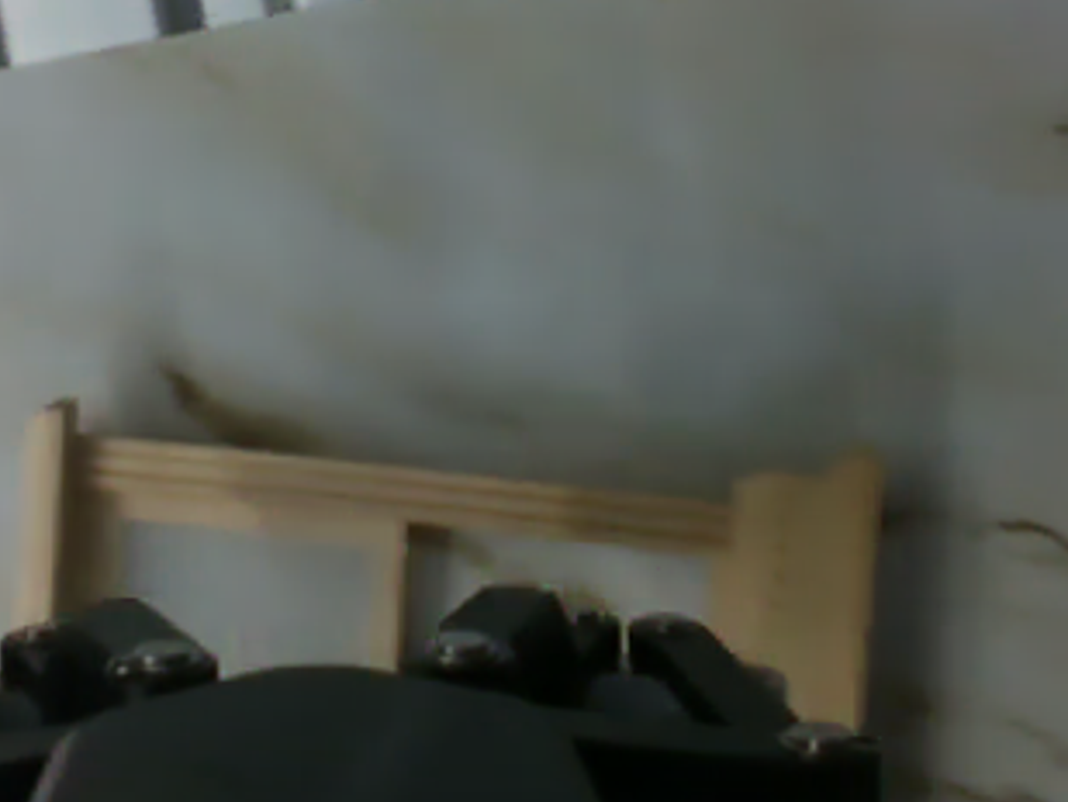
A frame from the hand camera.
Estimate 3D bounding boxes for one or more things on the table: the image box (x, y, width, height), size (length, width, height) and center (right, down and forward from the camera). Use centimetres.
wooden frame: [14, 401, 867, 325]; [14.5, 4.4, 2.5]; [-1.8, 2.3, 28.4] cm

